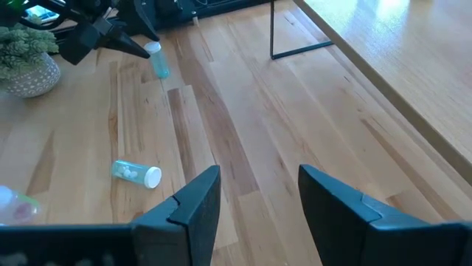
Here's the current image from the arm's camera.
My hand camera: how far up or down to the pink-based bottle at (x=18, y=206) from my aim? Measure in cm. Return JSON. Count down as positive. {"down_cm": 12.4}
How far ahead, along the approach direction, is the pink-based bottle at (x=18, y=206) from the gripper fingers? Measure in cm. Return JSON. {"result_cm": 13.6}
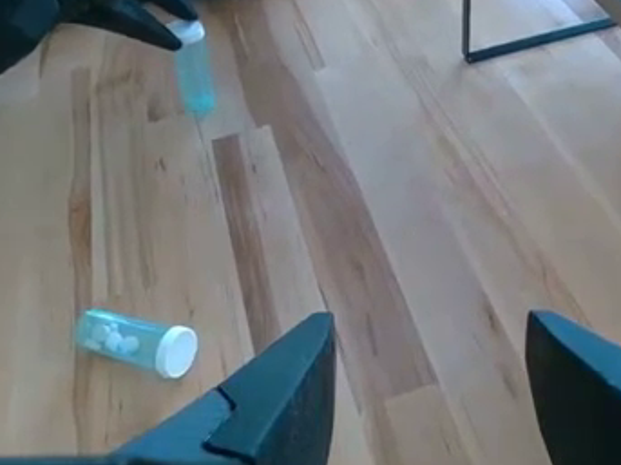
My hand camera: how far up or down to the cap at (x=178, y=342) from my aim? Measure in cm. Return JSON. Use signs: + is down. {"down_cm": 10.5}
How far ahead, along the approach direction, is the cap at (x=178, y=342) from the gripper fingers? Measure in cm. Return JSON. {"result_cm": 17.0}
